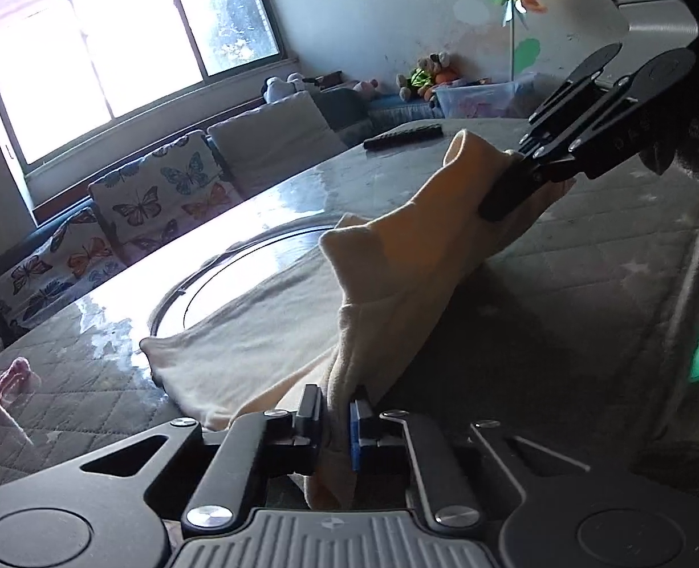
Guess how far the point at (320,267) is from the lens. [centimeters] 43.7 centimeters.
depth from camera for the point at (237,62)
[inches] 108.3 inches.
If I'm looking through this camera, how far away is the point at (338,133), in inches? 88.9 inches.
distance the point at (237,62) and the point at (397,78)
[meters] 1.335 meters.
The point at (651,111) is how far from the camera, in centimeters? 14.0 centimeters.
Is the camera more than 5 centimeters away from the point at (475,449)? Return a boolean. True
